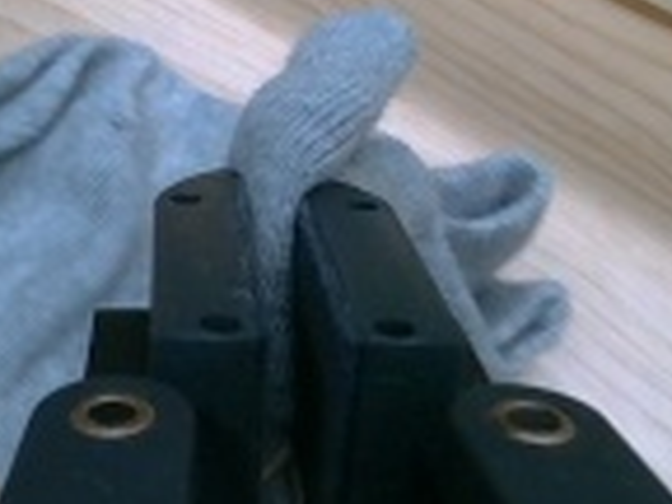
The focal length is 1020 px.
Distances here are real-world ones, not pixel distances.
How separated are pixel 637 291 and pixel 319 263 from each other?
0.103m

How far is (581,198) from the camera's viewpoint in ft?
0.597

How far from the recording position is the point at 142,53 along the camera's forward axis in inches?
7.08

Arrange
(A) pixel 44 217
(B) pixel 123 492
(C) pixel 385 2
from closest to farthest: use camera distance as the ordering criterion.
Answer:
(B) pixel 123 492 → (A) pixel 44 217 → (C) pixel 385 2

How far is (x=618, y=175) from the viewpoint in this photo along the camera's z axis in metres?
0.185

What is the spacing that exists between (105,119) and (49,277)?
0.031m

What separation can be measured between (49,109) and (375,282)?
4.06 inches

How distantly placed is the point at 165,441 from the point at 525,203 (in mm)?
107

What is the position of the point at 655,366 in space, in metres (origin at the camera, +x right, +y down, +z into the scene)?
(0.049, 0.018, 0.169)

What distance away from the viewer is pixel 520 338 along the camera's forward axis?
0.165m

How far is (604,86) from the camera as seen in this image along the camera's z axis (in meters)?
0.194

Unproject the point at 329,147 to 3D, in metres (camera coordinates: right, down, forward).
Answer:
(-0.001, -0.010, 0.097)

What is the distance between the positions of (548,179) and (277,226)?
0.080 metres

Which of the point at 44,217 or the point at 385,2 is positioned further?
the point at 385,2

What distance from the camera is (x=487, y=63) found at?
0.194 metres

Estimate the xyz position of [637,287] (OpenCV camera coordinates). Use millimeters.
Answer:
(48, 6, 175)

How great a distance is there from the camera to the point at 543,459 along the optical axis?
0.220 feet

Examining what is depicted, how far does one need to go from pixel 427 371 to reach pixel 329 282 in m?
0.012

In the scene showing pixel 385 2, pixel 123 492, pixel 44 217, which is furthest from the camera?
pixel 385 2

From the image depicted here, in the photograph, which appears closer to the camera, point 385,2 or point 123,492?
point 123,492

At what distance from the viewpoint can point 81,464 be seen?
0.201 feet

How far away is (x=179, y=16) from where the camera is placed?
0.193m
